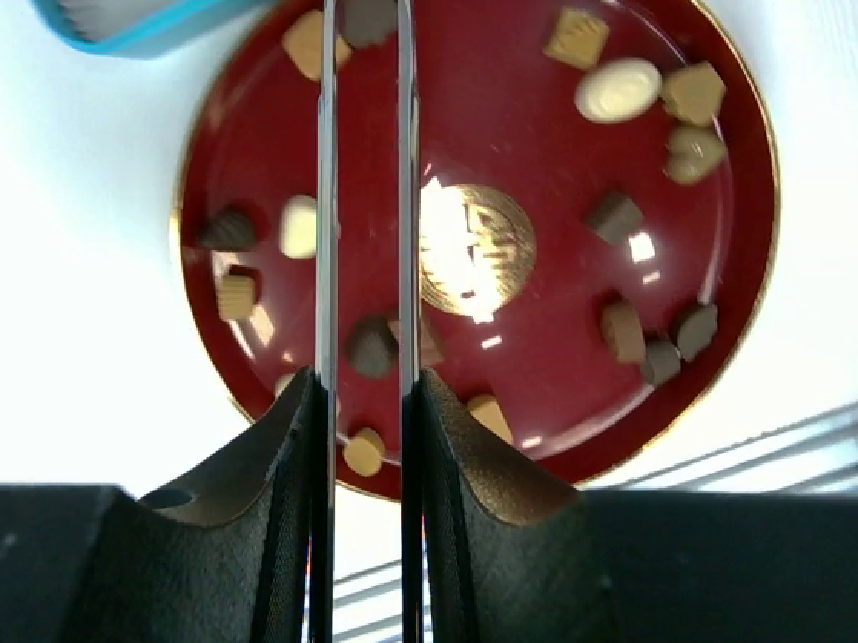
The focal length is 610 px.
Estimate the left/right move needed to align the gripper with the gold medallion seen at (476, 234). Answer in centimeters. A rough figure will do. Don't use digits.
six centimetres right

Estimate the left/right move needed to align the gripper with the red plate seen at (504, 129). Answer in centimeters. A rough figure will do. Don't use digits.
seven centimetres right

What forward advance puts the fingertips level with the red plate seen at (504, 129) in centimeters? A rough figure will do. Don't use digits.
eighteen centimetres

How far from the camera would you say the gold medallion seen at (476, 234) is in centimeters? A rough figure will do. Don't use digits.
thirty-two centimetres

